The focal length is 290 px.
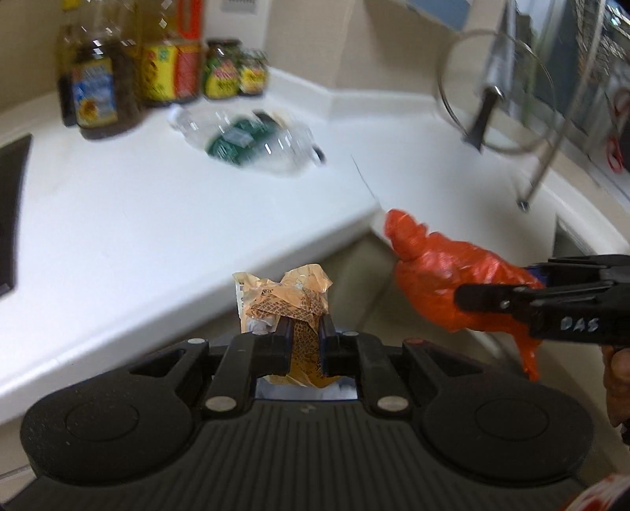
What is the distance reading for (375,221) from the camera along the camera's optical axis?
1.102 feet

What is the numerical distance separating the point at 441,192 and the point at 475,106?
490 mm

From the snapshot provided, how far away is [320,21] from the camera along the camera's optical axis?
0.399m

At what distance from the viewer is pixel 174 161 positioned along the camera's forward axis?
32.1 centimetres

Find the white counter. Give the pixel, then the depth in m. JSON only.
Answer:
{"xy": [138, 220], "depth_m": 0.244}

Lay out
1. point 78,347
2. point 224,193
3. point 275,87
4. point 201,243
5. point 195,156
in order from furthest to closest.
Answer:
point 275,87 → point 195,156 → point 224,193 → point 201,243 → point 78,347

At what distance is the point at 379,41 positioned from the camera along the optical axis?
432 millimetres

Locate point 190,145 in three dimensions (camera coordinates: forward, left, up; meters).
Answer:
(0.353, 0.154, 0.138)

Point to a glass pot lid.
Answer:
(496, 90)

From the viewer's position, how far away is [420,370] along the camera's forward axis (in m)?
0.074

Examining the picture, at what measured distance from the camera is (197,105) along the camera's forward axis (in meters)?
0.465

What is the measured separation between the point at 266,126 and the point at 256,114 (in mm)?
114

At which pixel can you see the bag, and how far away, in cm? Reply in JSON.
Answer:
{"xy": [445, 275], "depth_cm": 18.4}

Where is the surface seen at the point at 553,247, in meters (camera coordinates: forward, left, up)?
(0.366, -0.417, 0.002)

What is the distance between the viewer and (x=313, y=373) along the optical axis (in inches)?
5.32

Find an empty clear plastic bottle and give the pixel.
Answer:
(248, 142)

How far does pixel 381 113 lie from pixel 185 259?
518mm

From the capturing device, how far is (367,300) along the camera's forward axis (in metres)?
0.439

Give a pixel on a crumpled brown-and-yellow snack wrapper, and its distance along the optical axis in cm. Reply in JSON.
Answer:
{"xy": [286, 299], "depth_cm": 14.8}

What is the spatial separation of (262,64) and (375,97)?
0.232m

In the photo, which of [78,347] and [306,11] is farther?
[306,11]

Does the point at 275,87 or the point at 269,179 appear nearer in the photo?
the point at 269,179
